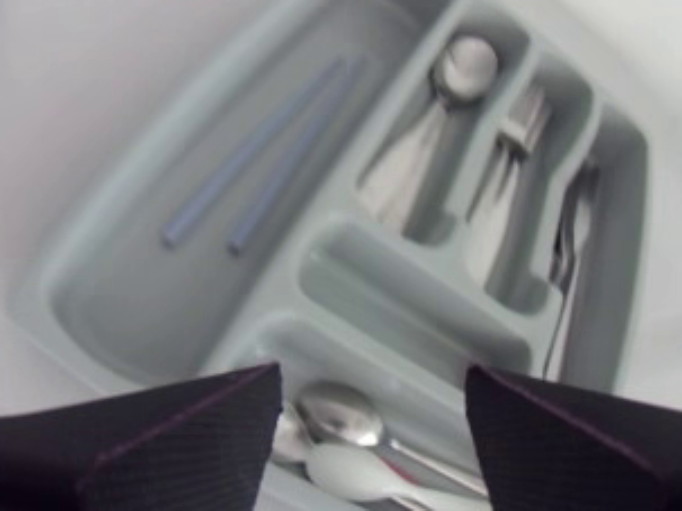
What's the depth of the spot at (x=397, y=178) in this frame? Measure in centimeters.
30.0 centimeters
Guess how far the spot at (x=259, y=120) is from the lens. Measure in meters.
0.282 meters
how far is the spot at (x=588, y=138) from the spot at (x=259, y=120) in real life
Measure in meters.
0.227 meters
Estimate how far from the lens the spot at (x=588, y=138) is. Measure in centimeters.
32.8 centimeters
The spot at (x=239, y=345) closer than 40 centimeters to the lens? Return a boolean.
true
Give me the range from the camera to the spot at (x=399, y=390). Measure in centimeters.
21.8 centimeters
